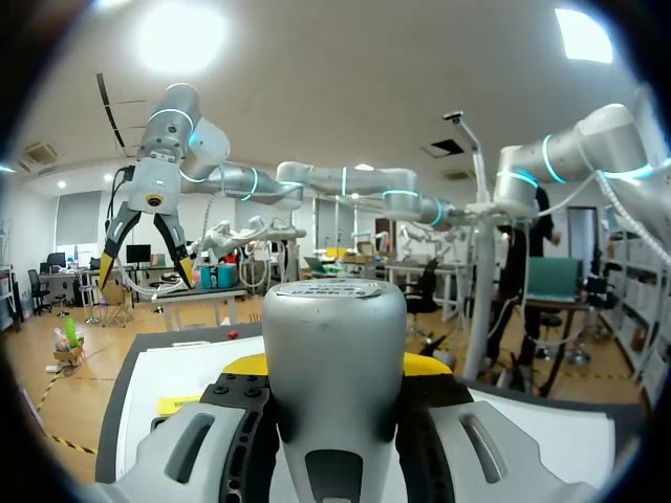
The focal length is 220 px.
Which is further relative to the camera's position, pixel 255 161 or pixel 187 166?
pixel 255 161

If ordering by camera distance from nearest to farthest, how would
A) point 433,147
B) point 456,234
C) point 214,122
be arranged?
point 214,122, point 433,147, point 456,234

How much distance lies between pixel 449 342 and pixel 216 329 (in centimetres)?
224.5

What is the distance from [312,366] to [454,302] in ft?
11.693

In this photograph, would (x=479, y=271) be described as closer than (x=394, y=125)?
Yes

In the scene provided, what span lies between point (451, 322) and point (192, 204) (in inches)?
211.98

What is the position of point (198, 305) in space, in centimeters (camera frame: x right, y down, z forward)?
(-248.1, 80.2, 324.6)

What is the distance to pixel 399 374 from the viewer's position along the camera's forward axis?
0.234ft

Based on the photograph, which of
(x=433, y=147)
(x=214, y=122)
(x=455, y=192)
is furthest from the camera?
(x=455, y=192)

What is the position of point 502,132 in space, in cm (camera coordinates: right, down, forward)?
(216.0, -170.0, 201.0)

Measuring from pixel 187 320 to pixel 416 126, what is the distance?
12.972ft

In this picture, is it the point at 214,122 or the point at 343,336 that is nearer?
the point at 343,336

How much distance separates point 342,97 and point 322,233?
11.583 ft

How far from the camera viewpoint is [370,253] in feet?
15.043

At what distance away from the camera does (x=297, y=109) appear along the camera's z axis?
7.022 feet

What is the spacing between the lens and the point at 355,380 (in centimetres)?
6.1

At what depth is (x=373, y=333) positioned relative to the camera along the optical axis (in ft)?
0.206

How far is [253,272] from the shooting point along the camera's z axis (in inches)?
164.39

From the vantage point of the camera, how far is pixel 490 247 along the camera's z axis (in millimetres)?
869

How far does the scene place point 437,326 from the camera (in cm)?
260.5

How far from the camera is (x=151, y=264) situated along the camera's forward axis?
3352mm

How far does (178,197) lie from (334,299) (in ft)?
1.059

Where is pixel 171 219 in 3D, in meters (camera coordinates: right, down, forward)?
(-0.269, -0.064, 0.273)
